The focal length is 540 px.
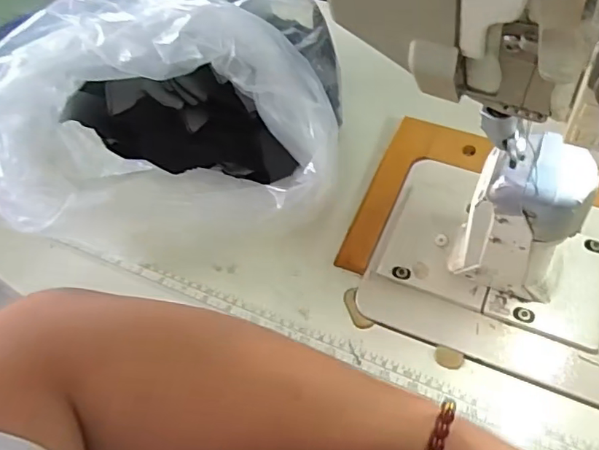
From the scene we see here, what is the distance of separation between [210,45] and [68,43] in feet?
0.426

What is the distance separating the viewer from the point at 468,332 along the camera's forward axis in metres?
0.455

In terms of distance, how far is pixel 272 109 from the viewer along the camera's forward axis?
47.4cm

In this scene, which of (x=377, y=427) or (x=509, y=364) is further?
(x=509, y=364)

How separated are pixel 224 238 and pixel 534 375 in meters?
0.308

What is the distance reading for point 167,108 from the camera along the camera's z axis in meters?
0.527

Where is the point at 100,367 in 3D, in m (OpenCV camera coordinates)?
(-0.088, 0.064, 0.272)

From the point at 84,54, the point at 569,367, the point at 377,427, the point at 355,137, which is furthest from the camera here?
the point at 355,137

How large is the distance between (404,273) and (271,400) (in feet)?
0.755

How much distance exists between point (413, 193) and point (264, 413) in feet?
0.986

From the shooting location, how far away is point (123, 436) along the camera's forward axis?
27.2 centimetres

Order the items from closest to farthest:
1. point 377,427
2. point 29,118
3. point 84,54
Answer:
point 377,427
point 84,54
point 29,118

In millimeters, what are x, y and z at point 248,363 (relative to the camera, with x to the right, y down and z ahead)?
(-22, 69, 288)

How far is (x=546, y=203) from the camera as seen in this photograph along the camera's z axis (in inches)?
12.16

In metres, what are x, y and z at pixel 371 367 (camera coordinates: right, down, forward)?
(0.064, 0.118, 0.458)

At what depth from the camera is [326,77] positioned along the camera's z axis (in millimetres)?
568

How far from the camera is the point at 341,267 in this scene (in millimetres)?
512

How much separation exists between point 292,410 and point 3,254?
45.2 centimetres

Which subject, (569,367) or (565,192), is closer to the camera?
(565,192)

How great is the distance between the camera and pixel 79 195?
0.511 metres

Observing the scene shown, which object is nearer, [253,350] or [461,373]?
[253,350]

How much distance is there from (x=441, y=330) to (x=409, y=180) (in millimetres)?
156

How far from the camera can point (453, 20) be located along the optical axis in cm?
20.3
